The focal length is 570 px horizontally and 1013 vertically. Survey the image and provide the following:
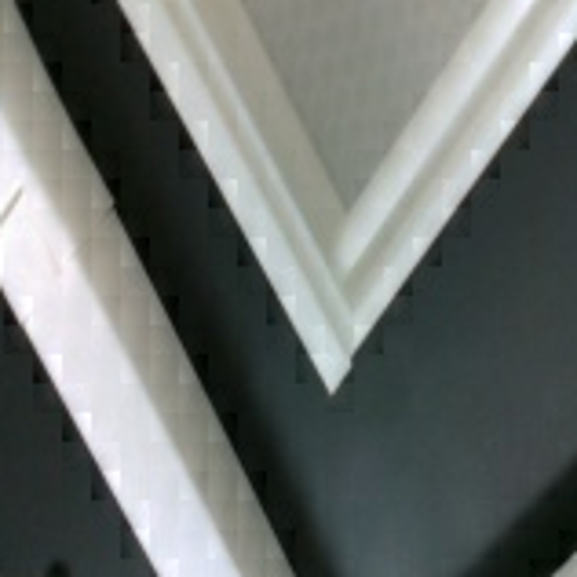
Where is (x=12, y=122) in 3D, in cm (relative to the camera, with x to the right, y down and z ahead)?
(-7.2, -2.4, 15.9)

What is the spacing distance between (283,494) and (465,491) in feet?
0.21

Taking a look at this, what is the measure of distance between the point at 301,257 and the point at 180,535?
0.242 ft

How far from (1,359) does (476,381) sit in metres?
0.16

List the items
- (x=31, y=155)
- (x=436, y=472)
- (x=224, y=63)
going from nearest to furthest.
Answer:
(x=224, y=63) → (x=31, y=155) → (x=436, y=472)

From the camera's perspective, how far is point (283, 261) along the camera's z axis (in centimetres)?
12.4

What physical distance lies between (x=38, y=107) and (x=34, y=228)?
0.071 ft

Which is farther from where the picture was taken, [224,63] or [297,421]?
[297,421]

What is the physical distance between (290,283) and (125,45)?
84mm

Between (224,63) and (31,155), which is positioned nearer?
(224,63)

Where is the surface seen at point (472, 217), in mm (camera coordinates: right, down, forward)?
(59, -13, 181)

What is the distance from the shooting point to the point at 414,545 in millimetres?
202

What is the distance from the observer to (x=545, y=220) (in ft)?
0.59

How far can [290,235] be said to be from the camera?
124 millimetres

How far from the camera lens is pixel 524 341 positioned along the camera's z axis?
0.19 metres

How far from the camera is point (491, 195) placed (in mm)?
179

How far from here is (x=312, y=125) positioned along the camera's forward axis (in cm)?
17.6

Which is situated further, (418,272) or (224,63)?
(418,272)

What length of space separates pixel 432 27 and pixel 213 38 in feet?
0.24

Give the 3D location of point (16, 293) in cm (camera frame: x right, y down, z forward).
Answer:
(-7.4, 0.1, 16.4)

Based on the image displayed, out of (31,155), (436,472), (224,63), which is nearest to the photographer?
(224,63)

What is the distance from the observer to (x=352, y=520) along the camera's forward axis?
20.2 centimetres

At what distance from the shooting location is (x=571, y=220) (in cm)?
17.9
